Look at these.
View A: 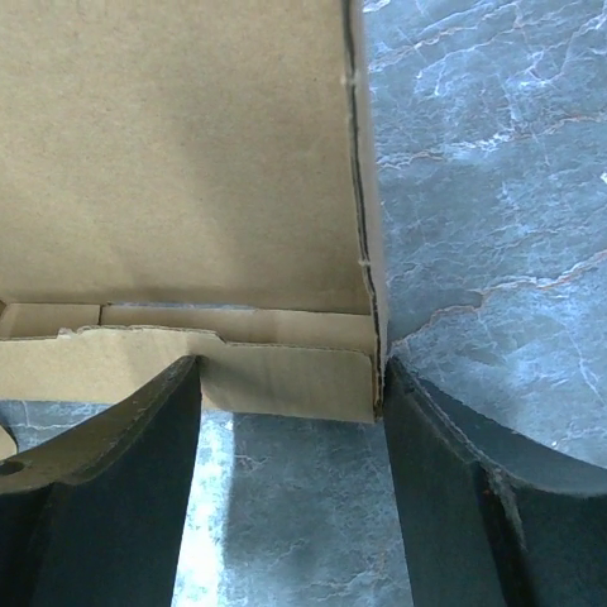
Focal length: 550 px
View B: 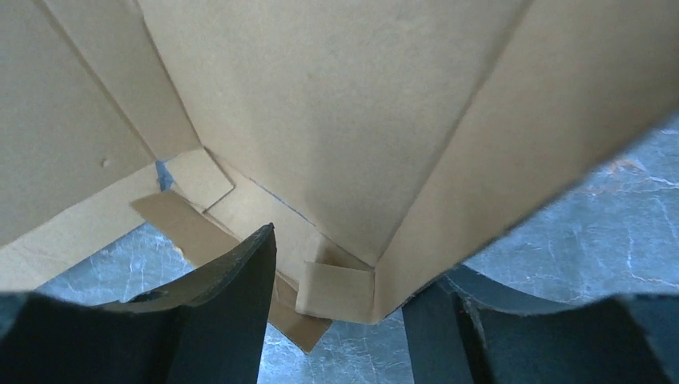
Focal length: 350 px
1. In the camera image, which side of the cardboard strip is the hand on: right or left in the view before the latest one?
Right.
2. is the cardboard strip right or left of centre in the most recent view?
Left.
